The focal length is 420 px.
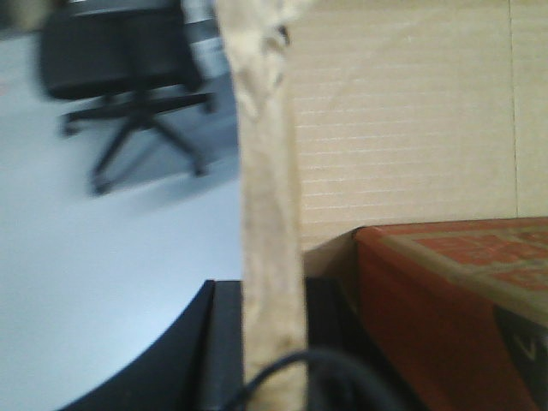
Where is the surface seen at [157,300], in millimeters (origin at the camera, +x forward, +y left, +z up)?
(1050, 264, -281)

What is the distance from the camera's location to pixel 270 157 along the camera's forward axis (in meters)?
0.078

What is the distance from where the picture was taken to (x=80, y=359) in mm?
1005

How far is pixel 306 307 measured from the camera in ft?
0.291

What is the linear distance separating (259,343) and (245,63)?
5.0 cm

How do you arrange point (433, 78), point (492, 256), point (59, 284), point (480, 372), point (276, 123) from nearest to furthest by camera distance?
point (276, 123) < point (480, 372) < point (492, 256) < point (433, 78) < point (59, 284)

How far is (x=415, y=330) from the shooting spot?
0.205 meters

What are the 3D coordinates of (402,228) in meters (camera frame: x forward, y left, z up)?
(0.241, -0.079, -0.023)

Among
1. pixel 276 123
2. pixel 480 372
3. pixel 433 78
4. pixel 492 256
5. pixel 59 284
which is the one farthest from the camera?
pixel 59 284

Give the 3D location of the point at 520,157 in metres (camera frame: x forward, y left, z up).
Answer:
(0.260, -0.156, 0.018)

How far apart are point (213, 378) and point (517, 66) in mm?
267

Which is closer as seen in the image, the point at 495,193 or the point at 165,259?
the point at 495,193

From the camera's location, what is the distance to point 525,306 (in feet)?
0.434

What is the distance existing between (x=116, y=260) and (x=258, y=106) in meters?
1.052

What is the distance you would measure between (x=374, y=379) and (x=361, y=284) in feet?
0.624

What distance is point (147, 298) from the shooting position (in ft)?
3.426

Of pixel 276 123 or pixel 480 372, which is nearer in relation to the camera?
pixel 276 123

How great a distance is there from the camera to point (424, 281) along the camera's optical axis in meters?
0.190

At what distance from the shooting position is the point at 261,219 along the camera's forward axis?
7.7cm

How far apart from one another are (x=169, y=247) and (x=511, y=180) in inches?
35.58

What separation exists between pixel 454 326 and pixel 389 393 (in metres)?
0.118

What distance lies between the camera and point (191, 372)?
72 millimetres

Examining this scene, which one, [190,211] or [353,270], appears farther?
[190,211]
